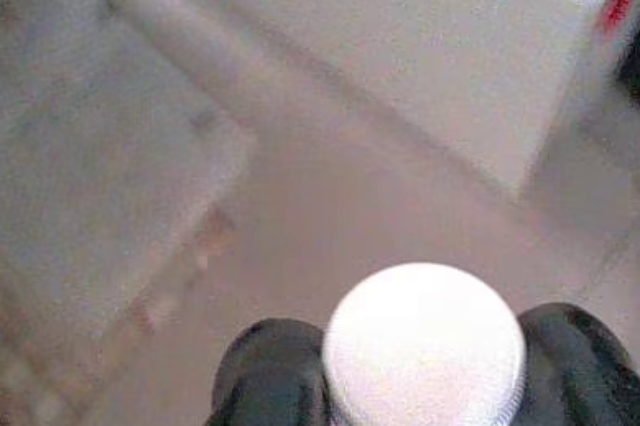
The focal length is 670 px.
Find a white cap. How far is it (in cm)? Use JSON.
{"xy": [425, 346], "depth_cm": 8.7}
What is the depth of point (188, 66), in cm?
71.8
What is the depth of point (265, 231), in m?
0.698
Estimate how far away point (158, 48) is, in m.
0.726
